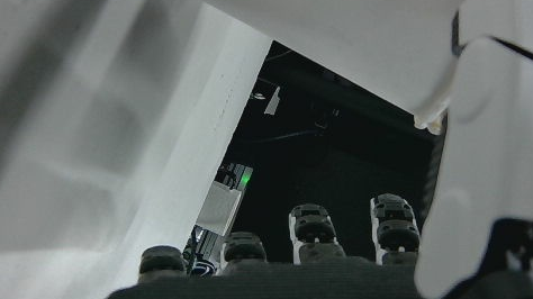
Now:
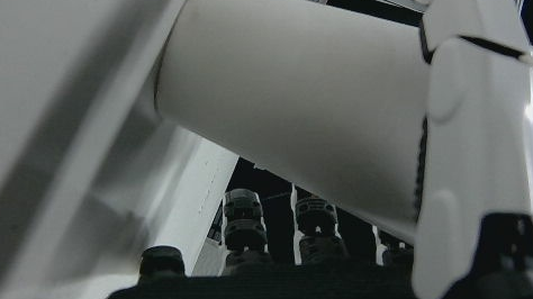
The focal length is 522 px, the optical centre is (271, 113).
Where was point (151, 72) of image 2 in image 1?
out of view
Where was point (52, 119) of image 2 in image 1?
out of view
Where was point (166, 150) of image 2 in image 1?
[189, 36]
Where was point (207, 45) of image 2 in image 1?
out of view
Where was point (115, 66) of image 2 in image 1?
out of view
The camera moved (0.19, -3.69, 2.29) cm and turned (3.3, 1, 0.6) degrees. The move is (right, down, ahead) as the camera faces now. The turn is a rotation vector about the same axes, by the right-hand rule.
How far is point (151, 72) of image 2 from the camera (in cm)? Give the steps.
In image 1: out of view, so can't triangulate
Depth by eye ~ 16.0 cm
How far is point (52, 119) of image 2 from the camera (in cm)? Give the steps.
In image 1: out of view, so can't triangulate
Depth by eye ~ 10.8 cm
